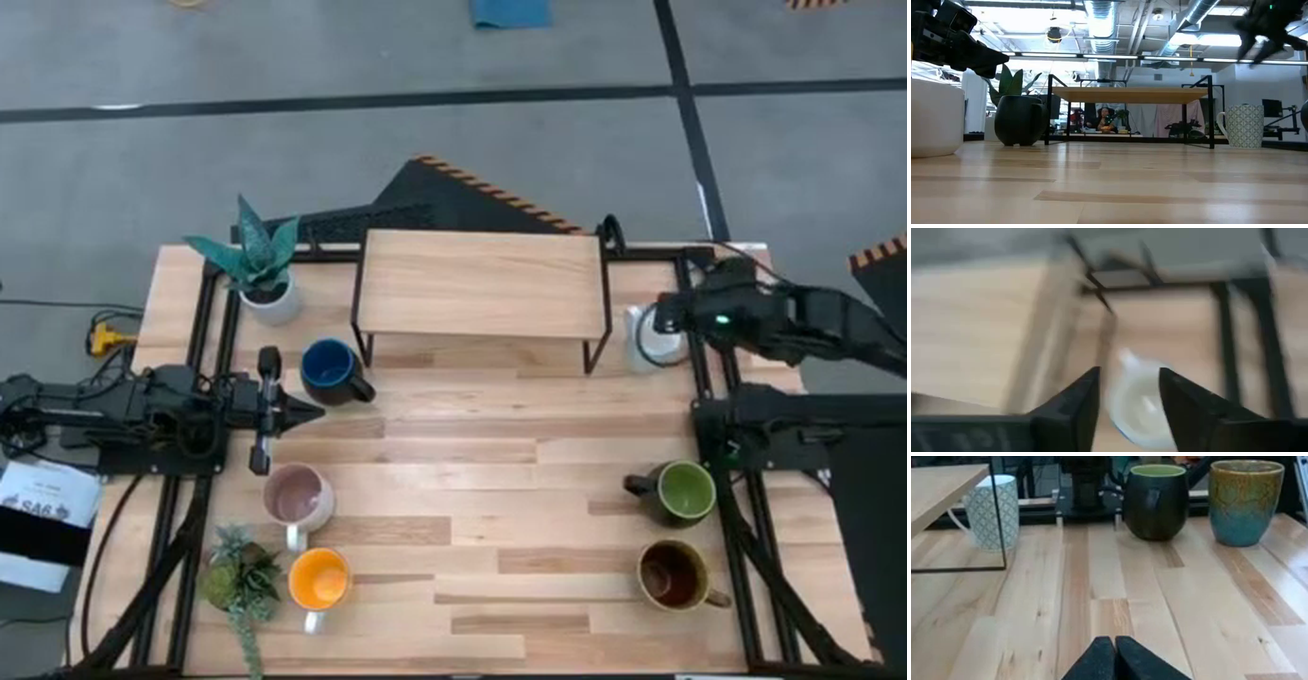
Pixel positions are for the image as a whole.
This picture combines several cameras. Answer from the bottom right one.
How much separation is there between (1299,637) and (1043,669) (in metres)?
0.262

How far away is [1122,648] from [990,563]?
53.8 cm

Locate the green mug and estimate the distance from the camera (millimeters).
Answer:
(1156, 501), 633 millimeters

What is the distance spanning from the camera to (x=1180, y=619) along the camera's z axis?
1.487 ft

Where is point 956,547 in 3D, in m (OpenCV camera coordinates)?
(-0.263, -0.035, 0.669)

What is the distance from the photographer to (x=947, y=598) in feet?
1.644

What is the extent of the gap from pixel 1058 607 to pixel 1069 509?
329 millimetres

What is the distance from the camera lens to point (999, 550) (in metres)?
0.642

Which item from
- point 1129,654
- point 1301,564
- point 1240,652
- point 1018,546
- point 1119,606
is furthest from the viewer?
point 1018,546

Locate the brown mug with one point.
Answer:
[1246,501]

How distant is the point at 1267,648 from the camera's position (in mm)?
401

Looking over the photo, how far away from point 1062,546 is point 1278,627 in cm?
35.5

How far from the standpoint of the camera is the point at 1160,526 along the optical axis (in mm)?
649

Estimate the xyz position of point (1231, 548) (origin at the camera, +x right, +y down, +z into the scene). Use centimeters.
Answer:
(18.8, -2.9, 63.9)

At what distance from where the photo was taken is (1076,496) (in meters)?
0.751

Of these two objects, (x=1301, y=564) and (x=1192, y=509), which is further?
(x=1192, y=509)

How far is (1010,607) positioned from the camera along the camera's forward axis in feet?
1.563

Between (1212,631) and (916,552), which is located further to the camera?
(916,552)

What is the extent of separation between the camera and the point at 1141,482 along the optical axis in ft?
2.075
